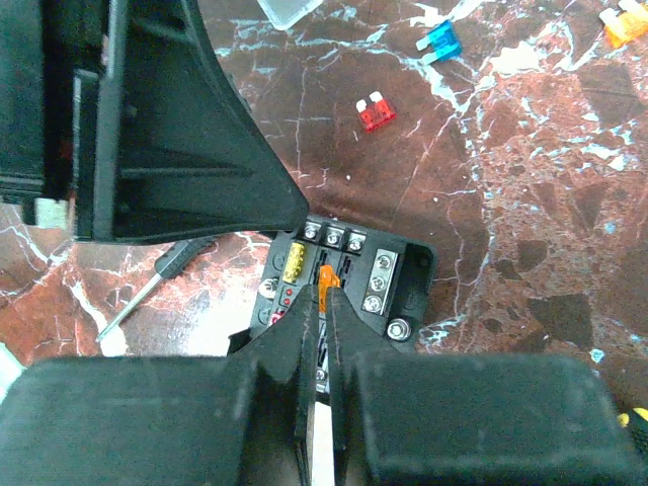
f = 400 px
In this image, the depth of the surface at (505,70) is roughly 0.199 metres.
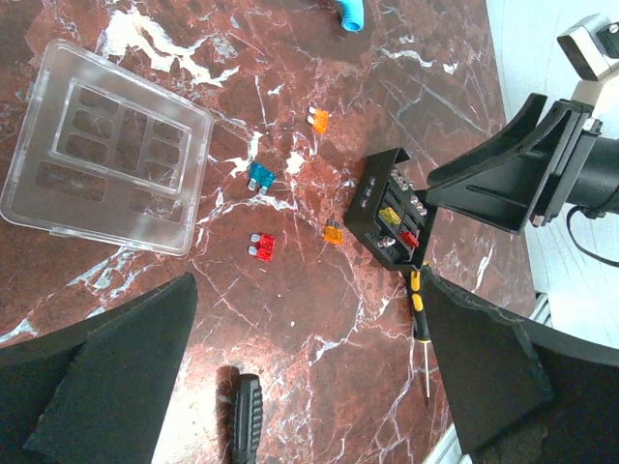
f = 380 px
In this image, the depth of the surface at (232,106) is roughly 0.258 metres.
